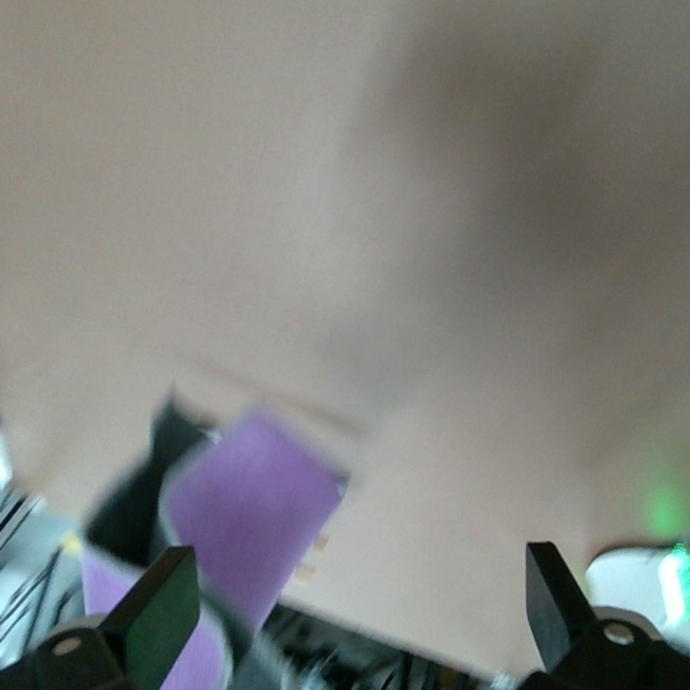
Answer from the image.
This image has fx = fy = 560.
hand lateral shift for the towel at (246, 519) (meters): left by 0.064
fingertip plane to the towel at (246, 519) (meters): 0.108
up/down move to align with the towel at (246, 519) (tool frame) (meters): down by 0.039
